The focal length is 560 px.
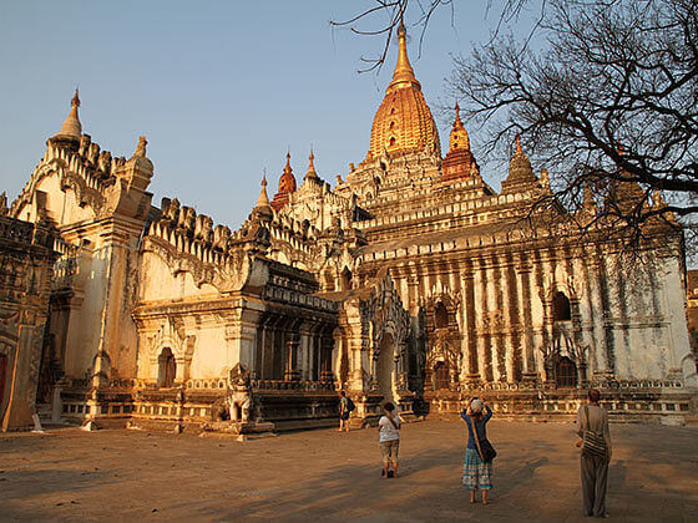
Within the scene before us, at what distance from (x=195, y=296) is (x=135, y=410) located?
4908mm

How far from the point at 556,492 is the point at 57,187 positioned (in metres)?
23.1

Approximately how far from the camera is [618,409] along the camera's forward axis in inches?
1021

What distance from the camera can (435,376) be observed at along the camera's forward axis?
31.0 meters

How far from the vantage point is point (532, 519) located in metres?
7.85

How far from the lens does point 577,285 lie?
28.3 m

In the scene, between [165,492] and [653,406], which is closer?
[165,492]

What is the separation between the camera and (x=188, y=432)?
18.4 m

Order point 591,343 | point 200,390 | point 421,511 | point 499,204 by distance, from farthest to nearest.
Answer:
1. point 499,204
2. point 591,343
3. point 200,390
4. point 421,511

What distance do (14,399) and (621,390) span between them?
24613mm

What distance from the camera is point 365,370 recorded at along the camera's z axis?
23.6 metres

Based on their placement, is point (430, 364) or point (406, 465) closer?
point (406, 465)

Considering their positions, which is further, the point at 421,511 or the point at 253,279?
the point at 253,279

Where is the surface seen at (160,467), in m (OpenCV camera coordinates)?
(-3.87, 4.22, 11.46)

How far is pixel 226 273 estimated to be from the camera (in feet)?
63.3

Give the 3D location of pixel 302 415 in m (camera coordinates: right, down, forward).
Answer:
(-1.75, 5.75, 21.02)

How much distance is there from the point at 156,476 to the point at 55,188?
1835cm

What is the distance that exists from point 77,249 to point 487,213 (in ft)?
88.1

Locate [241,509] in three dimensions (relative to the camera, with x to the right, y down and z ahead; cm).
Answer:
(-152, 351, 793)

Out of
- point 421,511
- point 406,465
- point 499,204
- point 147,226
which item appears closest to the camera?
point 421,511

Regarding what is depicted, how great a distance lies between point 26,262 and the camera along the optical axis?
60.9 feet

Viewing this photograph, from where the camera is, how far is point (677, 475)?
37.7 feet

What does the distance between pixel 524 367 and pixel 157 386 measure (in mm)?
17815
